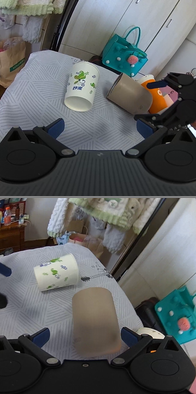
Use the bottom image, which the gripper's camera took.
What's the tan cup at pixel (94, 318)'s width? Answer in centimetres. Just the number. 7.0
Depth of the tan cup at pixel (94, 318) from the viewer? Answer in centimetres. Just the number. 15.7
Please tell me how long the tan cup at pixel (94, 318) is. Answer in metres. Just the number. 0.104
